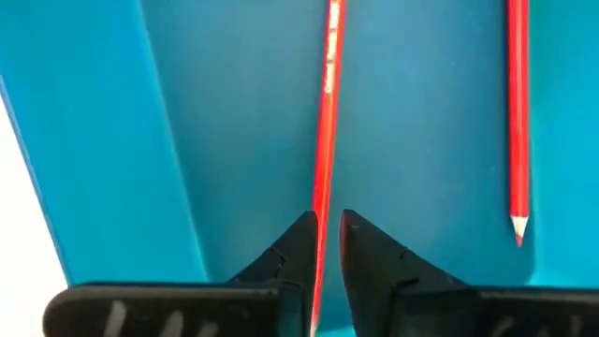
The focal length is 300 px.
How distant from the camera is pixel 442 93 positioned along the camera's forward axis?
13.5 centimetres

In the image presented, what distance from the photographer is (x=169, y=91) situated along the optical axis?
0.407 feet

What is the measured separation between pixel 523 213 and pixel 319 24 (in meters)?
0.130

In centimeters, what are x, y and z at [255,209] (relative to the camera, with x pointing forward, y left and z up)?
(13.5, 2.1, -1.7)

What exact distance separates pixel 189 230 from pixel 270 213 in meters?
0.035

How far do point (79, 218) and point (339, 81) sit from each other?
0.345ft

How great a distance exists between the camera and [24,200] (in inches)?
5.19

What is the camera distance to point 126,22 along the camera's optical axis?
11.3 cm

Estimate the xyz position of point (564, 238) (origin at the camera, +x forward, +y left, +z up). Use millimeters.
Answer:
(149, -131, -33)

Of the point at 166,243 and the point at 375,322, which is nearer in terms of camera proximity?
the point at 375,322

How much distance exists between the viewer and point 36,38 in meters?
0.081

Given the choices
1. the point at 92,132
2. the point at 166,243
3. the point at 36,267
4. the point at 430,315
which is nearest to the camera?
the point at 430,315

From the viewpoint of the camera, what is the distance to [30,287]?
0.138 m

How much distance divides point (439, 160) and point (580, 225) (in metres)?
0.080

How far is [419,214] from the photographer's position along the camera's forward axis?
14.4 cm

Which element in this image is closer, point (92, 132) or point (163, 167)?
point (92, 132)

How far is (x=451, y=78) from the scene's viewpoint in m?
0.134

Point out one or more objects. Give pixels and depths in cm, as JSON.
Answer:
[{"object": "thin red pencil", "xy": [327, 112], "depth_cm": 13.0}, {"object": "bin wall", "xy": [159, 140], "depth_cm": 12.1}]
